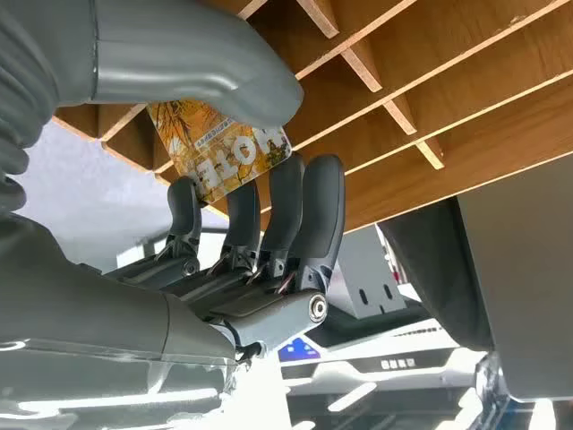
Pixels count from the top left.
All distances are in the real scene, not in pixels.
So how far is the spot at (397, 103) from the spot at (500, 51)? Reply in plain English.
From the spot at (397, 103) to the spot at (500, 51) it is 4cm.
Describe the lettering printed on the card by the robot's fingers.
It has large white capital letters, which include "MOTE", over a colourful picture.
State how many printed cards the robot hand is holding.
The robot hand is holding one printed card.
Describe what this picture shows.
A dark grey robot hand holds a colourful orange and yellow printed card near a wooden structure with divided compartments, with grey and white equipment and bright reflections in the background.
